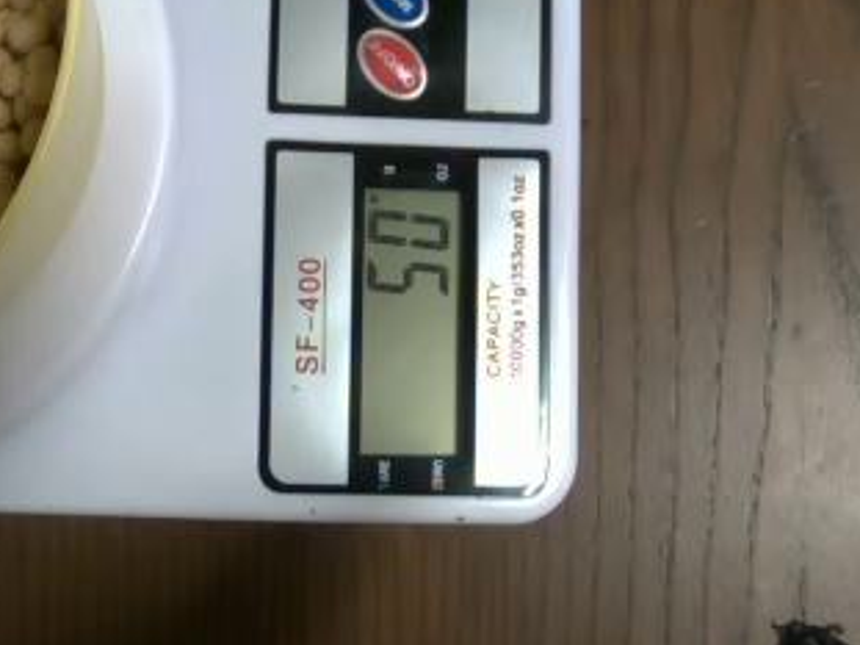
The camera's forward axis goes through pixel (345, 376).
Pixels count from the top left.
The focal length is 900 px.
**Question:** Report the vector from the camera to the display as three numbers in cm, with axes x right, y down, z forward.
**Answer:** [1.2, -3.1, 17.6]

